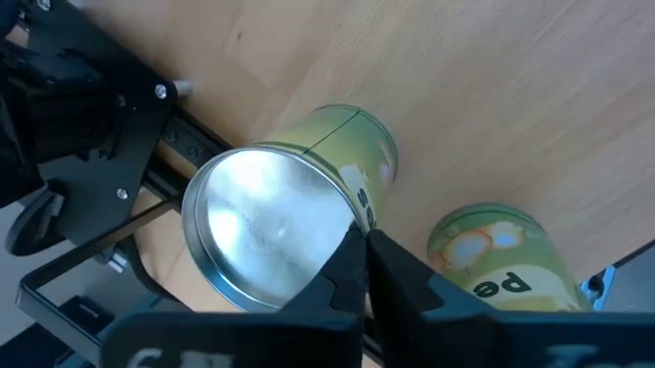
Please estimate how far the silver-topped green can at (268, 234) lies from pixel (384, 84). Tell me briefly. -> Best guess: 10.2cm.
What's the range from the camera to the silver-topped green can at (268, 234)? Tell me briefly. -> Around 13.9cm.
Could you check which is nearer to the camera, pixel (362, 233) or pixel (108, 125)? Answer in a sentence. -> Pixel (362, 233) is closer.
